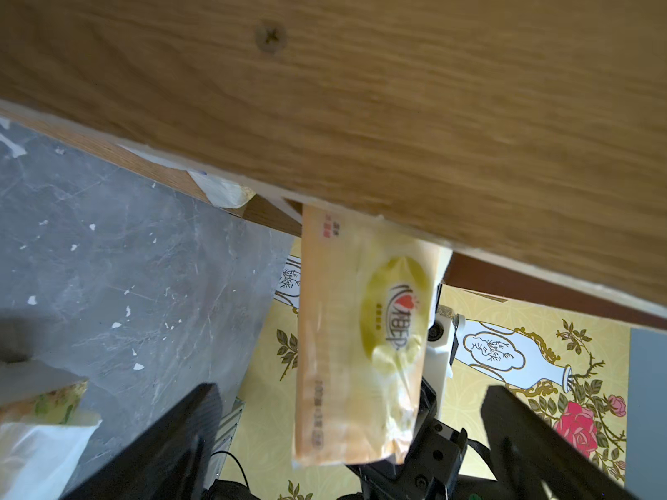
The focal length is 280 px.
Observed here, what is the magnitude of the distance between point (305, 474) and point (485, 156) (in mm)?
828

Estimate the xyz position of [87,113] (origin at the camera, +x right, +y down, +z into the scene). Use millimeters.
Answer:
(-64, -34, 75)

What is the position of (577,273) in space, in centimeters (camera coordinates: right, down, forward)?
(5.4, 0.5, 6.0)

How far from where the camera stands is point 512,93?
6.4 cm

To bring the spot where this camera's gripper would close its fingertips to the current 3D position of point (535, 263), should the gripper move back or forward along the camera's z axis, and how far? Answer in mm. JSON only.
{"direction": "back", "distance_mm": 36}

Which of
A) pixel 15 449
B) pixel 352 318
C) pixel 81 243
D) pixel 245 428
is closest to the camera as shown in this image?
pixel 352 318

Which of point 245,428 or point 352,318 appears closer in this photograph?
point 352,318

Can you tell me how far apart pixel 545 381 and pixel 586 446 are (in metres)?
0.158

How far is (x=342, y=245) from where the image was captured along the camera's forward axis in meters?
0.088

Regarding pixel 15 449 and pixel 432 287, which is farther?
pixel 15 449

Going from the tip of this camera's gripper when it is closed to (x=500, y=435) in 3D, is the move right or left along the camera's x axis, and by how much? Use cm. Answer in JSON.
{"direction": "right", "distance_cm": 4.5}

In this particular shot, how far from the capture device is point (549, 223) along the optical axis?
6.1 cm

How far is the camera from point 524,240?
0.201 feet

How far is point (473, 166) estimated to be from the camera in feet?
0.210

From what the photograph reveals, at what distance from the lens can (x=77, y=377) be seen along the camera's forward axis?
198mm

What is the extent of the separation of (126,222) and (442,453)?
29.8cm

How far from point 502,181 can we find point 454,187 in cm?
1.1

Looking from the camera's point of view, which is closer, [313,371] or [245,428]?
[313,371]

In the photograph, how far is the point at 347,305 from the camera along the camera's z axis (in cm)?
9.3

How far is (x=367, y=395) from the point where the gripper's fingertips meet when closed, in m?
0.008

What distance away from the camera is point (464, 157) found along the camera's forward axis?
6.4 centimetres

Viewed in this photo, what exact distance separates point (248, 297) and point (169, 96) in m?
0.519

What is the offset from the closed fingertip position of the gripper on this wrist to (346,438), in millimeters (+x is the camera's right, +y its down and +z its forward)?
(0, 16, 6)

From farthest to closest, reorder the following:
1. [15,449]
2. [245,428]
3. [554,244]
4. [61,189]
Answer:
[245,428], [61,189], [15,449], [554,244]

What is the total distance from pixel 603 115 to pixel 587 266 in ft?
0.110

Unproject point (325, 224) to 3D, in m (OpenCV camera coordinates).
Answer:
(-0.002, -0.007, 0.086)

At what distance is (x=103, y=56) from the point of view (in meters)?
0.077
